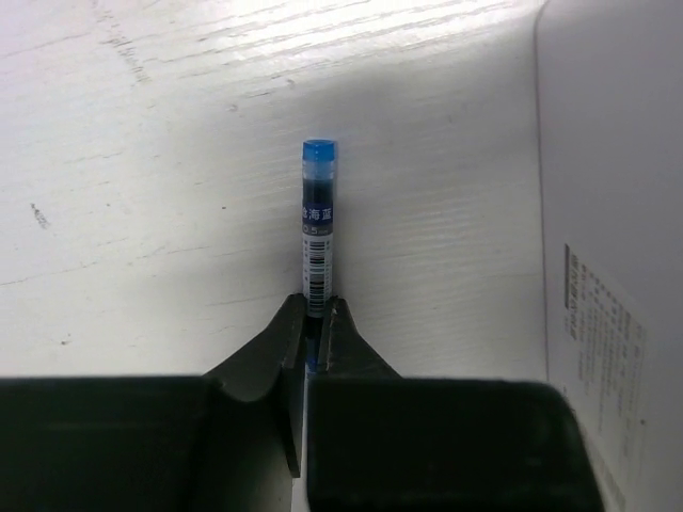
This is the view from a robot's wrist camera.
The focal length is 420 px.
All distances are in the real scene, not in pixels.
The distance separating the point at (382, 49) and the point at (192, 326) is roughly 11.5 centimetres.
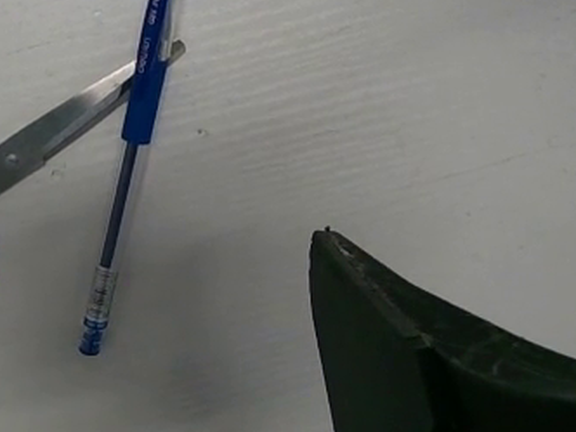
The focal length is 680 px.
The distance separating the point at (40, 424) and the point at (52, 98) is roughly 13.0 centimetres.
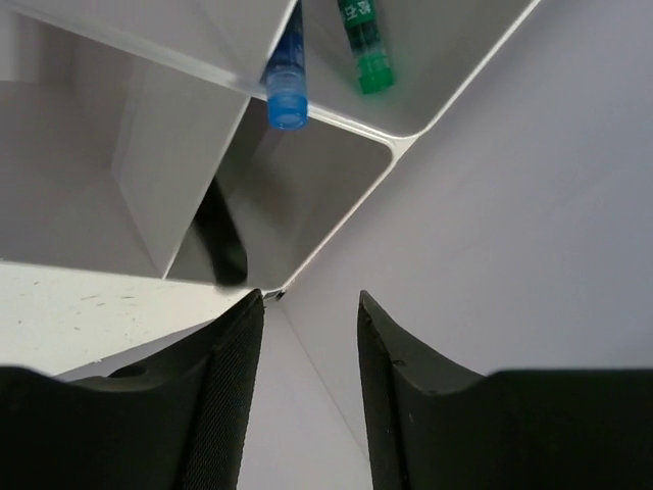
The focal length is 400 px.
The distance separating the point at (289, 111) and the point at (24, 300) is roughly 33.3 centimetres.
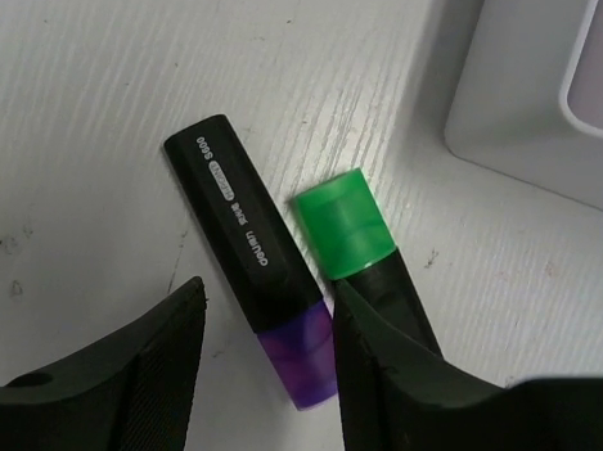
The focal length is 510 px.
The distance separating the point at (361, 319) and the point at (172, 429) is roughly 4.7 centimetres.
